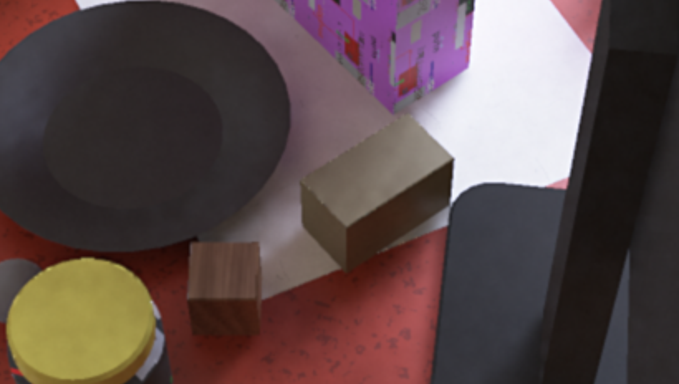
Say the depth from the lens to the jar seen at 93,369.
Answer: 69 centimeters
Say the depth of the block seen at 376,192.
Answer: 82 centimeters
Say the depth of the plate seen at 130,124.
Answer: 90 centimeters
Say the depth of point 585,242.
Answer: 66 centimeters
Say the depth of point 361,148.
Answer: 83 centimeters
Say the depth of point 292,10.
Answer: 94 centimeters
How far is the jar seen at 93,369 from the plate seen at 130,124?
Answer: 24 centimeters
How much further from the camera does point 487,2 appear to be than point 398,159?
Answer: 13 centimeters
